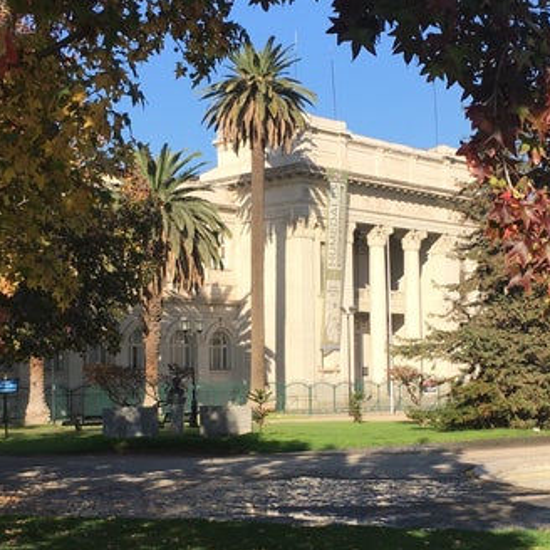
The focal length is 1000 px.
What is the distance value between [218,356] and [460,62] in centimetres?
5829

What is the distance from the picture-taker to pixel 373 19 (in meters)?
3.73

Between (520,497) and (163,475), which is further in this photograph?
(163,475)

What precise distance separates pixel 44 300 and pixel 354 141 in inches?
1533

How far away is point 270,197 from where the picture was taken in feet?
198

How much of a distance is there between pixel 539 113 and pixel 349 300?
59.4 m

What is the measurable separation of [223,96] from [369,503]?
1485 inches

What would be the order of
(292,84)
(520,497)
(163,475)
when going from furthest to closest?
(292,84)
(163,475)
(520,497)

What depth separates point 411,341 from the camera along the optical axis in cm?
3434

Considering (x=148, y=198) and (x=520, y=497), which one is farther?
(x=148, y=198)

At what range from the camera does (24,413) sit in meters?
48.2

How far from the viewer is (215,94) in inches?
1983

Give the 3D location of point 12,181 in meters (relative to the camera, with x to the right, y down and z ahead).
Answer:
(-2.43, -0.86, 9.41)

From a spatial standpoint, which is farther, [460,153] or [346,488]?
[346,488]

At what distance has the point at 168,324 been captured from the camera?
193 ft

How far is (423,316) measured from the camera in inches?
2604

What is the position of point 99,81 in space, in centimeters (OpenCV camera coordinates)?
(-150, -166, 874)

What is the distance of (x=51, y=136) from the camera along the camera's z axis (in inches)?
340

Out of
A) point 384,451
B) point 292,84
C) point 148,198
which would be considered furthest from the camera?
point 292,84

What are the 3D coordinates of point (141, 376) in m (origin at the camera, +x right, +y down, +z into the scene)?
(-5.89, 4.49, 44.28)

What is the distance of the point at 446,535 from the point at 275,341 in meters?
48.4

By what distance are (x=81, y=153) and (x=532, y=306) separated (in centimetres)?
2476

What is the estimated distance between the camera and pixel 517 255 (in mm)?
3224
